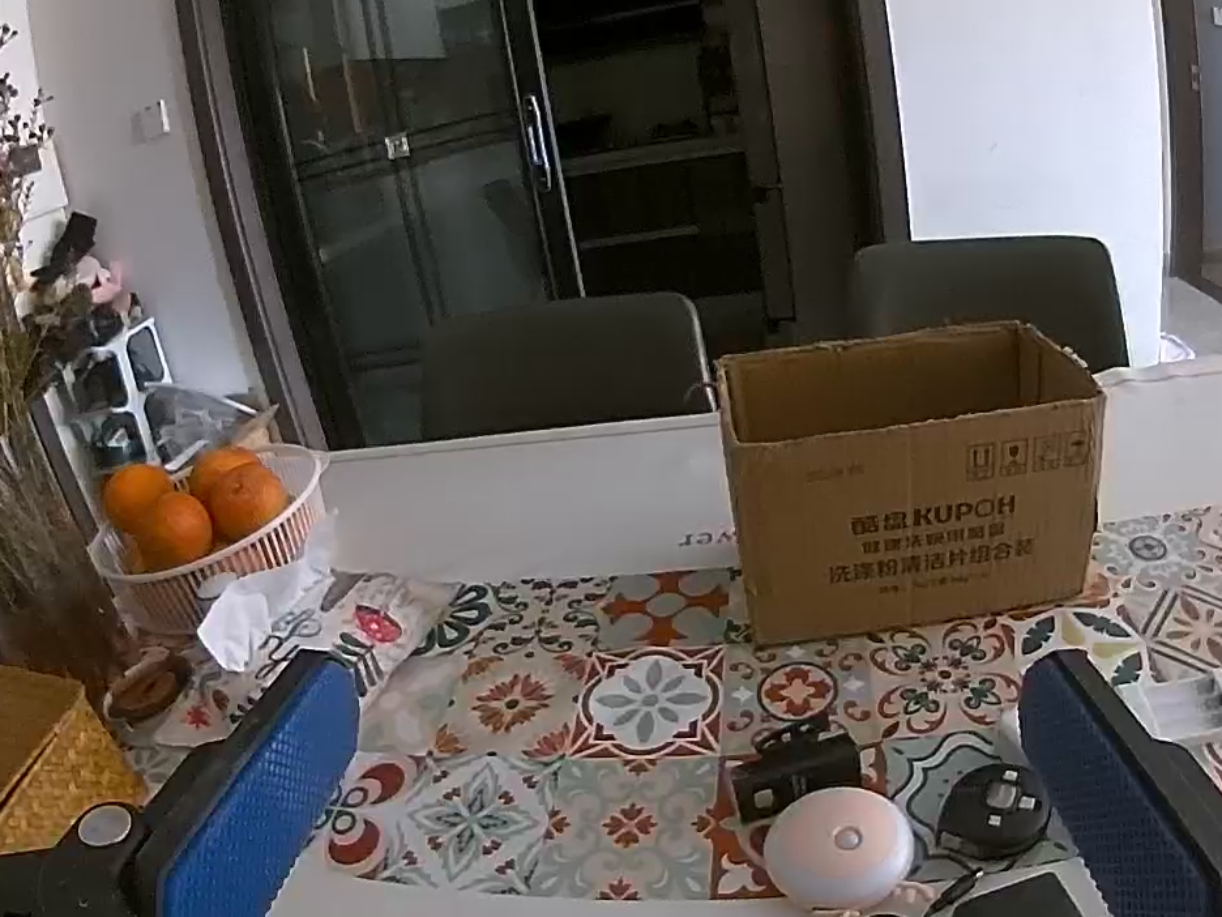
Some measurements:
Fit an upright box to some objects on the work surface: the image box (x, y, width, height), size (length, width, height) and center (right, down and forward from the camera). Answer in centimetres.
- pink round device: [762, 788, 153, 121], [6.1, 6.0, 3.5], [10.4, 19.1, 33.4] cm

